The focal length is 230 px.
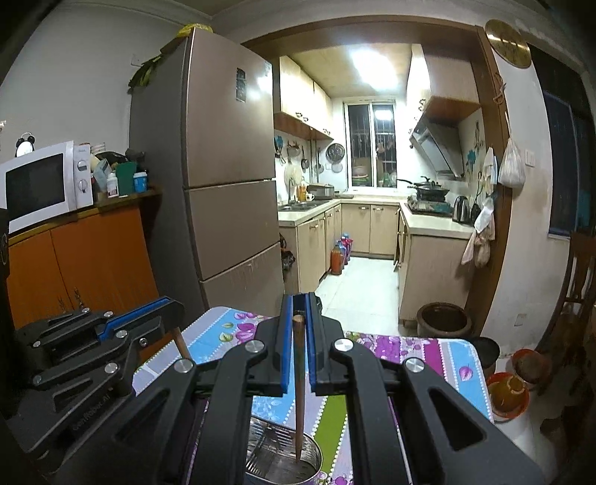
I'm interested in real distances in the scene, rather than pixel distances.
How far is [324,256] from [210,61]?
6.700 ft

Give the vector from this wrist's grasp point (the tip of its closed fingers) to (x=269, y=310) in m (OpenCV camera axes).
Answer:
(-0.168, 0.321, 1.112)

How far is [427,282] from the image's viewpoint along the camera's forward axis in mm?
1391

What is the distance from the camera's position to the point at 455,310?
4.087 feet

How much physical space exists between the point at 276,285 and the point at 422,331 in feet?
3.062

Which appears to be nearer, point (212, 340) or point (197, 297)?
point (212, 340)

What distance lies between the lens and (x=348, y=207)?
290.3cm

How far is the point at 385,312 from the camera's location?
182.6cm

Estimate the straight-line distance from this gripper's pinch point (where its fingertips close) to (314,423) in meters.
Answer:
0.323

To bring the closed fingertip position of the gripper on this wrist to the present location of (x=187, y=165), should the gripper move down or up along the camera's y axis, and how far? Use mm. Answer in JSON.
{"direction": "up", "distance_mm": 314}

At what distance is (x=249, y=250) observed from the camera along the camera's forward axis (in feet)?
3.408

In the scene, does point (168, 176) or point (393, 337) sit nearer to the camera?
point (393, 337)

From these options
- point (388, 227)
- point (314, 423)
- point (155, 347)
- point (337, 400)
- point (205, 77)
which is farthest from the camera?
point (388, 227)

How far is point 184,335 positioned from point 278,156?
2232 mm

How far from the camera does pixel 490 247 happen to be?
3.209 feet

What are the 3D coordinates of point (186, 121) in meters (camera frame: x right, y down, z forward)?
(-0.389, -0.434, 0.634)

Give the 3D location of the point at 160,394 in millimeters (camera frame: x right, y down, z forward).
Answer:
(-44, 46, 51)

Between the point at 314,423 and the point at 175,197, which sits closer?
the point at 314,423

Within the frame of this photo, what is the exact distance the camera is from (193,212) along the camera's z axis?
73.6 centimetres

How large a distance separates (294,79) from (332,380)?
234.1 cm

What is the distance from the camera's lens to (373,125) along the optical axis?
9.600ft

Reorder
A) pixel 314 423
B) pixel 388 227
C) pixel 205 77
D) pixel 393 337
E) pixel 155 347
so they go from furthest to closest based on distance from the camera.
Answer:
pixel 388 227 > pixel 155 347 > pixel 205 77 > pixel 393 337 > pixel 314 423

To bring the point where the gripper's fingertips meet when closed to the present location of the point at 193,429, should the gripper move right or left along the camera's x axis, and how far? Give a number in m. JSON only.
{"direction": "left", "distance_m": 0.035}

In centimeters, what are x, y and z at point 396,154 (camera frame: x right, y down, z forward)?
(143.4, -135.8, 295.1)

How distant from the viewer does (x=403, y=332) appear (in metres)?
1.528

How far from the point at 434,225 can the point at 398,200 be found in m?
1.424

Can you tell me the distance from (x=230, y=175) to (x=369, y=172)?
9.183 feet
